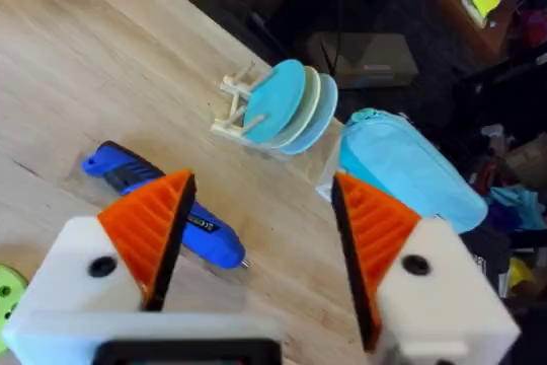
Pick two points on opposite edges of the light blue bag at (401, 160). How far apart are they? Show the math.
Actual size ≈ 21.9 cm
Edge pixels: (342, 128), (487, 207)
Size in the image = √((487 − 342)² + (207 − 128)²) = 165 px
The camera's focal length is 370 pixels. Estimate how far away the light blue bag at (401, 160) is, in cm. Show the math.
Depth = focal length × actual size / size in the image = 370 × 21.9 / 165 = 49.1 cm
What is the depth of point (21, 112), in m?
0.394
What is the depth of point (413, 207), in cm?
51.4
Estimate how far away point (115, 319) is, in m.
0.098
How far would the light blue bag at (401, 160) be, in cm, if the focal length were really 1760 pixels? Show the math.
Depth = focal length × actual size / size in the image = 1760 × 21.9 / 165 = 233.6 cm
